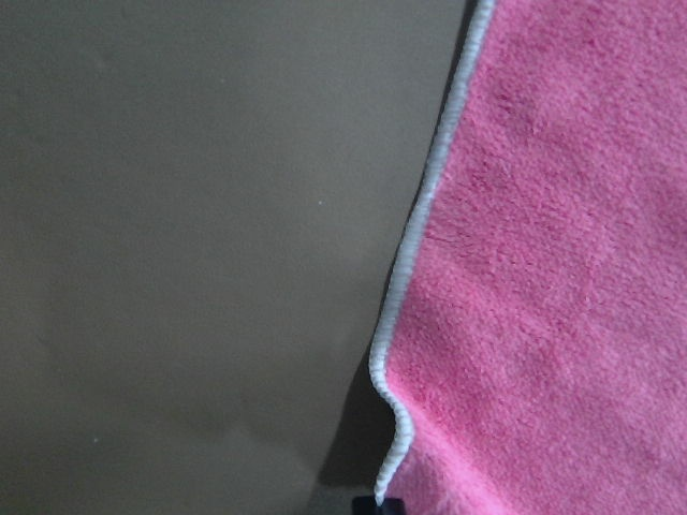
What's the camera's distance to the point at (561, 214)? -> approx. 17.9 cm
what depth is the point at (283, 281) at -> approx. 17.4 cm
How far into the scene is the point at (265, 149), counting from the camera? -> approx. 17.2 cm
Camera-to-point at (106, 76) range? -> approx. 16.8 cm
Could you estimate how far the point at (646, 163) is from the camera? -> approx. 17.9 cm
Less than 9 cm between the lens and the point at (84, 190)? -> nope
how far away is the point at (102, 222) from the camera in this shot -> approx. 16.9 cm
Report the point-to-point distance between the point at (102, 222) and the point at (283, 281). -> approx. 6.4 cm
